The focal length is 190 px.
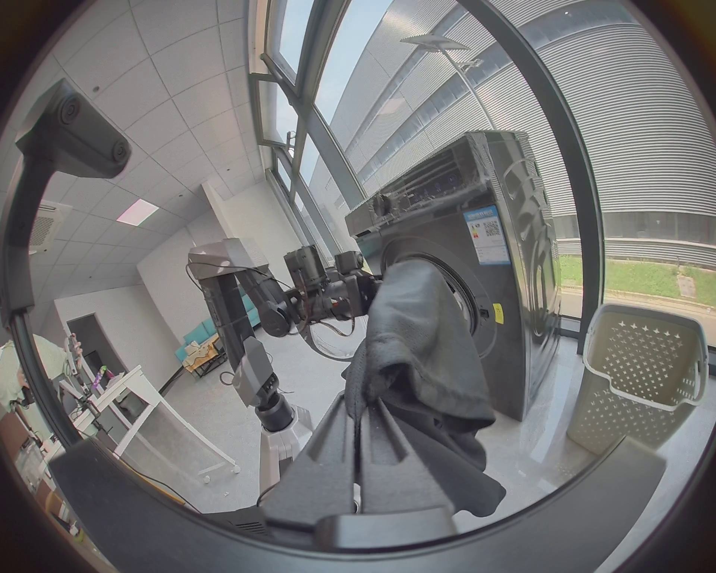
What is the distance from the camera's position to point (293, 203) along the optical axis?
4.054 meters

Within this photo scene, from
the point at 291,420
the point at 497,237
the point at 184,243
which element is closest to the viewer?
the point at 497,237

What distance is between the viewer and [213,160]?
2480 mm

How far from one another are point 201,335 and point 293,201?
387.2 centimetres

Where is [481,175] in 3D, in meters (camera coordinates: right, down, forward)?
(0.196, -0.175, 0.247)

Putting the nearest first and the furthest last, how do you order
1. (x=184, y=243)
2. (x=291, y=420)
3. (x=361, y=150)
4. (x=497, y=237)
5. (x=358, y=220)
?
1. (x=497, y=237)
2. (x=291, y=420)
3. (x=358, y=220)
4. (x=361, y=150)
5. (x=184, y=243)

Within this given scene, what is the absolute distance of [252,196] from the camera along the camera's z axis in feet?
13.484

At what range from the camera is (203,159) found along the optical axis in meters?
2.305

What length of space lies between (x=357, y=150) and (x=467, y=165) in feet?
4.513

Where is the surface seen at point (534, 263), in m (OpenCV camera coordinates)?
(0.393, -0.051, 0.334)

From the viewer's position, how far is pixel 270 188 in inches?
166.32

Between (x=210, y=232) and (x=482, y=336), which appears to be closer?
(x=482, y=336)

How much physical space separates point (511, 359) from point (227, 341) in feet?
2.220

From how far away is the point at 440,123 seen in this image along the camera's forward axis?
67.3cm

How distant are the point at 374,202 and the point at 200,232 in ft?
17.300

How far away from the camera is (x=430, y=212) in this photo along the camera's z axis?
0.384m

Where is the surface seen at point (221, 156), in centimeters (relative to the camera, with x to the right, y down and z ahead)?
(-232.6, -223.3, 253.4)

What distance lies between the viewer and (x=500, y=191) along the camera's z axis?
10.28 inches

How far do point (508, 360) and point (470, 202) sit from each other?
42.4cm

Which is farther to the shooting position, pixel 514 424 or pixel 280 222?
pixel 280 222

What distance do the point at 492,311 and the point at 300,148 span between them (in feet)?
8.923

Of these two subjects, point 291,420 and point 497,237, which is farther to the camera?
point 291,420

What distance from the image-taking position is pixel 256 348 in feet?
1.211
